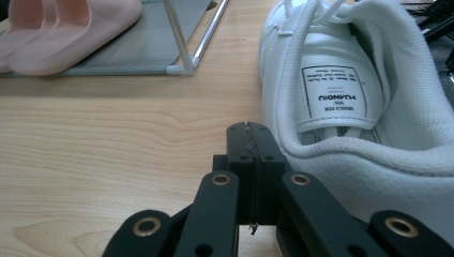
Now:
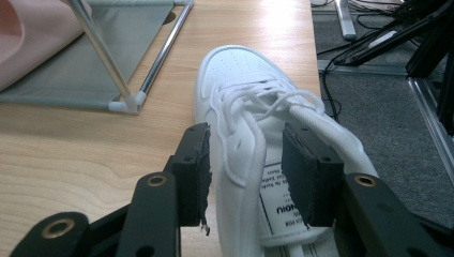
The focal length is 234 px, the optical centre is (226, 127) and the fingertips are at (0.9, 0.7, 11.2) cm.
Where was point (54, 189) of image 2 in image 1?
[123, 134]
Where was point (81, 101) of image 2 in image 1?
[142, 67]
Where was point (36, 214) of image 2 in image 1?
[110, 153]
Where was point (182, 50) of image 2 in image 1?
[227, 27]
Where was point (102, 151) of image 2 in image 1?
[163, 104]
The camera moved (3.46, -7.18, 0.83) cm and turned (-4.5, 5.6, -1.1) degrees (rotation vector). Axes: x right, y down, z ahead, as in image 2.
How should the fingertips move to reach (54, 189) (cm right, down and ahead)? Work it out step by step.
In image 1: (123, 134)
Lens distortion: small
Without the rotation = (123, 134) rotated by (4.5, -5.6, 1.1) degrees = (94, 113)
Parallax in y = 113 - 189 = -76 px
Pixels from centre = 113 - 127 = -14 px
Depth = (focal length × move down - pixels from centre × move ahead) / parallax = (234 × (-7.18) - (-14) × 0.83) / (-76) = (-1680.12 - (-11.62)) / (-76) = -1668.5 / (-76) = 22.0 cm
Right of the camera ≈ -16.4 cm
Down from the camera ≈ 5.8 cm
Offset = (right, down, depth) - fingertips = (-16.4, 5.8, 22.0) - (0.9, 0.7, 11.2) = (-17.3, 5.1, 10.8) cm
If I closed now, would that point be between the fingertips? no
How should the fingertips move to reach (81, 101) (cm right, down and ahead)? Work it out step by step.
In image 1: (142, 67)
Lens distortion: small
Without the rotation = (142, 67) rotated by (4.5, -5.6, 1.1) degrees = (114, 42)
Parallax in y = 42 - 101 = -59 px
Pixels from centre = 42 - 127 = -85 px
Depth = (focal length × move down - pixels from centre × move ahead) / parallax = (234 × (-7.18) - (-85) × 0.83) / (-59) = (-1680.12 - (-70.55)) / (-59) = -1609.57 / (-59) = 27.3 cm
Right of the camera = (x - centre x) × depth / focal length = (81 - 226) × 27.3 / 234 = -16.9 cm
Down from the camera = (y - centre y) × depth / focal length = (101 - 127) × 27.3 / 234 = -3.0 cm
Offset = (right, down, depth) - fingertips = (-16.9, -3.0, 27.3) - (0.9, 0.7, 11.2) = (-17.8, -3.7, 16.1) cm
If I closed now, would that point be between the fingertips? no
